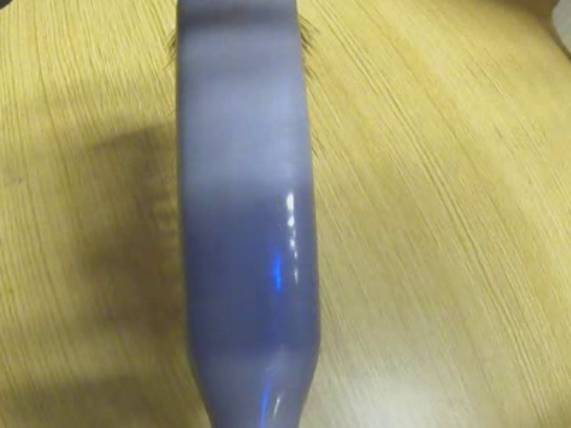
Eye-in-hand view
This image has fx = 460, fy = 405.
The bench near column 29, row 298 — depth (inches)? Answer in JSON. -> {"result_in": 7.3}
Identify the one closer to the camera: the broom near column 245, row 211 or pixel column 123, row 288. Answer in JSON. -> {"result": "broom near column 245, row 211"}
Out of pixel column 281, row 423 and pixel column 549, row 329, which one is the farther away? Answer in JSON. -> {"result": "pixel column 549, row 329"}
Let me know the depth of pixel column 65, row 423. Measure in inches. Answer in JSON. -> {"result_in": 6.6}
